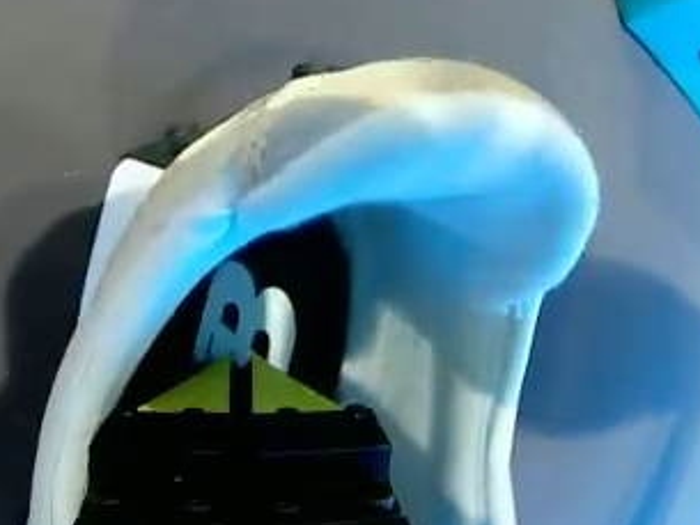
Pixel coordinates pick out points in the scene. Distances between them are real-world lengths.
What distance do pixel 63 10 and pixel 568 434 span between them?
0.314 metres

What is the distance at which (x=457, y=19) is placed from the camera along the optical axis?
216mm

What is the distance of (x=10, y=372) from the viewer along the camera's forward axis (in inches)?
4.66

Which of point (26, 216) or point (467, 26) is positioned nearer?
point (26, 216)

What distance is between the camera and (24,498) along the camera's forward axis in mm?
117

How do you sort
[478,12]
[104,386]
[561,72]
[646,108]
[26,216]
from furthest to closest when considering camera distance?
[646,108]
[561,72]
[478,12]
[26,216]
[104,386]

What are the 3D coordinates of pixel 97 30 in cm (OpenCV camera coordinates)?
(-8.3, -7.7, 13.3)

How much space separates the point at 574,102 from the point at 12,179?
0.954 feet

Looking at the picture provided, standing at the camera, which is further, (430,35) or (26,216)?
(430,35)

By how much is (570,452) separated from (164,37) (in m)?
0.292

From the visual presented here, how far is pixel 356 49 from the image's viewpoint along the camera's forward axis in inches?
7.24

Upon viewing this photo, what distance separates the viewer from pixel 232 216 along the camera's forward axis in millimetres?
78

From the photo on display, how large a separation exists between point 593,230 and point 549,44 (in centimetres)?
11.2

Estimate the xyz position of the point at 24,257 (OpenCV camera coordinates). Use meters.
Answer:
(-0.097, 0.002, 0.122)

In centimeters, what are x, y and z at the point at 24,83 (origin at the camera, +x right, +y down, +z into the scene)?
(-10.3, -5.5, 12.0)

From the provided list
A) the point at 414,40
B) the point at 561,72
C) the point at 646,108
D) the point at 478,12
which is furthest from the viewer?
the point at 646,108

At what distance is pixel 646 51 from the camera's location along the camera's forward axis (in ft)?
1.121

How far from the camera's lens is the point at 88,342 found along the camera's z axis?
3.21 inches

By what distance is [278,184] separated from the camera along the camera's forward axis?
7.6 cm

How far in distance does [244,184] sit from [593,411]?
0.270 m

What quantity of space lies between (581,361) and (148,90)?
256 millimetres

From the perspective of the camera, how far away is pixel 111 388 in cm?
8.4

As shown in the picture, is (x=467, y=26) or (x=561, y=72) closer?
(x=467, y=26)
